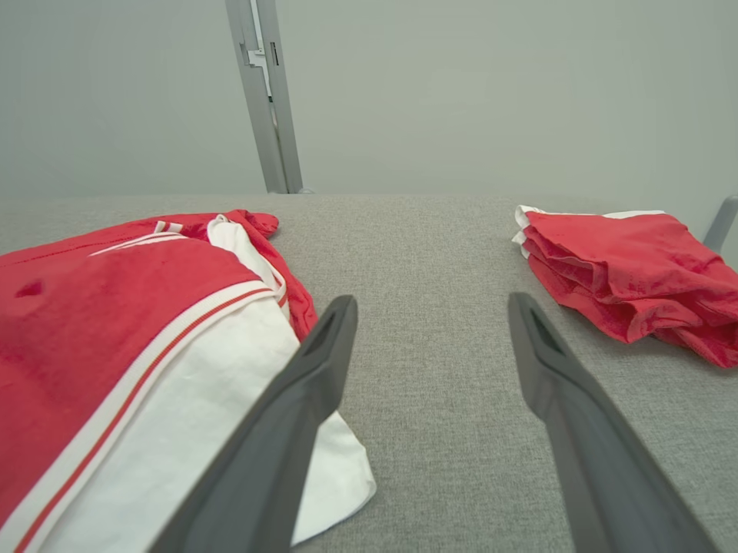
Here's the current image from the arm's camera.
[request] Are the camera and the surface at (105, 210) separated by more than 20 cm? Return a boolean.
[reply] True
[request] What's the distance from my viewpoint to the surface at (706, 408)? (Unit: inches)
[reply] ~7.6 in
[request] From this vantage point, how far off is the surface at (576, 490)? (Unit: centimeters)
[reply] ~6.1 cm
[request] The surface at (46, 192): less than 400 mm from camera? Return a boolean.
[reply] False
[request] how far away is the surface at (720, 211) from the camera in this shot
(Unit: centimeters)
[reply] ~76.2 cm
